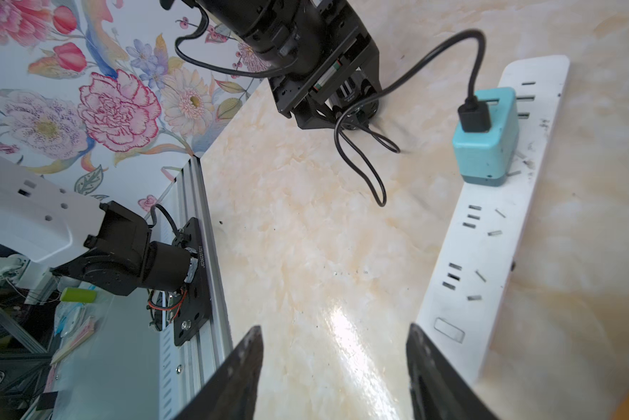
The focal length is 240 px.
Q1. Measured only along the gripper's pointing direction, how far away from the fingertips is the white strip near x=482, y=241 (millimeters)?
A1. 69 mm

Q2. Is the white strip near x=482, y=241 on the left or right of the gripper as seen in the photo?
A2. right

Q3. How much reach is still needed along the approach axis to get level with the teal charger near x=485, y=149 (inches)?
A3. 2.9 in

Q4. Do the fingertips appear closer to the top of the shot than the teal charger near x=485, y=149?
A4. no

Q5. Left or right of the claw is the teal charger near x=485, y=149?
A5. right

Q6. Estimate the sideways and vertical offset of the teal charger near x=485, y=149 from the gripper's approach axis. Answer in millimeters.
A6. right 86 mm and up 54 mm

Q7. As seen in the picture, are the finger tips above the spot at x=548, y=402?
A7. yes

